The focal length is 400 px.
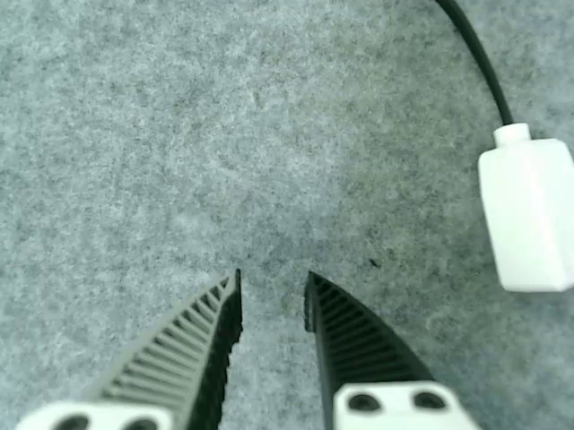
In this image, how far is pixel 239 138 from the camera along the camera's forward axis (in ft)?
0.503

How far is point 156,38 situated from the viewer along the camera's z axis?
0.154 meters

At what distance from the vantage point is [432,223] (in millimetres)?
153

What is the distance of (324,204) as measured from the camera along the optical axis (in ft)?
0.500

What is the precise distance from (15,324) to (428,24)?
191 millimetres

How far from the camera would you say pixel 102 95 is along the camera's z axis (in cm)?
15.3

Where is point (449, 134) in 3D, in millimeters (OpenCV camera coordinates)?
(62, -30, 155)

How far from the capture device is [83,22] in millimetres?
155

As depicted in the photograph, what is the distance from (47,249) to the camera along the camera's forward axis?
0.150 meters

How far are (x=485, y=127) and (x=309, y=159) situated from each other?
68 millimetres

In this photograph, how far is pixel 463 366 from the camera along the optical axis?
15.0cm

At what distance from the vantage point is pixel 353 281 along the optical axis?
15.1cm

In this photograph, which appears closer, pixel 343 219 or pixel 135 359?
pixel 135 359

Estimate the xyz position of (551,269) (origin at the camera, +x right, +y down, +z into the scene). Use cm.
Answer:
(8.2, 1.7, 12.7)

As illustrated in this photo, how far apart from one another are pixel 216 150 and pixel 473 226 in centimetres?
10.1

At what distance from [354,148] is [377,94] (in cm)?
2.3

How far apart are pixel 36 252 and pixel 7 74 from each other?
0.223 feet

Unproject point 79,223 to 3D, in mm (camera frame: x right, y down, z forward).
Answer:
(-76, 3, 150)

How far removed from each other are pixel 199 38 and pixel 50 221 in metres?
0.088

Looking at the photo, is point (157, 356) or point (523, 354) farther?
point (523, 354)

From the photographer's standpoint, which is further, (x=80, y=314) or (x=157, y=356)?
(x=80, y=314)
